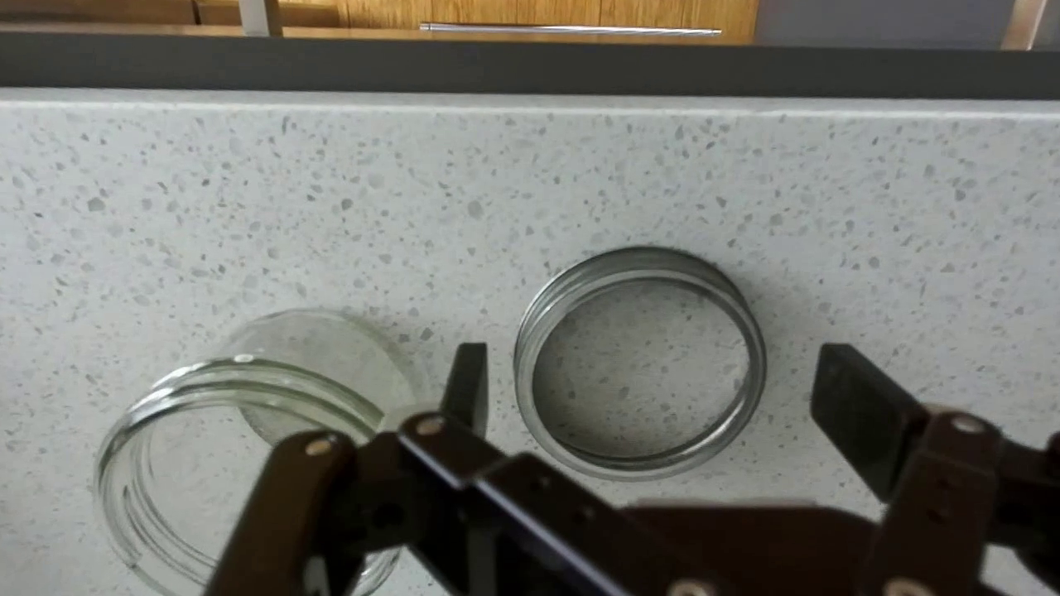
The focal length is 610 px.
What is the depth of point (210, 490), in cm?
24.4
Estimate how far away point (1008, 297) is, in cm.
21.6
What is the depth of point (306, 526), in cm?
8.8
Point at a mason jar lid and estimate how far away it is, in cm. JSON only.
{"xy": [638, 342], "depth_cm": 22.0}
